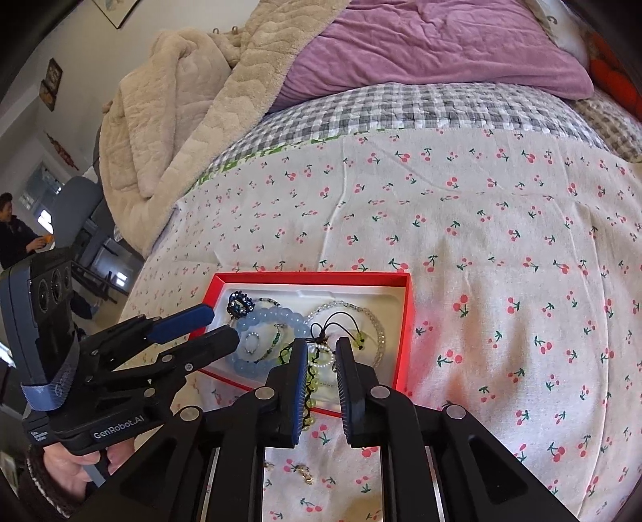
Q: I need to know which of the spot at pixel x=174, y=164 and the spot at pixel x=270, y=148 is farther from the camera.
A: The spot at pixel x=174, y=164.
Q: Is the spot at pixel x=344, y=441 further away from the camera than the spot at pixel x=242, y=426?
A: Yes.
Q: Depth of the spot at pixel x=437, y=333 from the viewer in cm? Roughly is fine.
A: Approximately 17 centimeters.
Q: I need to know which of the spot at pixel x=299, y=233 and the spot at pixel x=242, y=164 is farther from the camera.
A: The spot at pixel x=242, y=164.
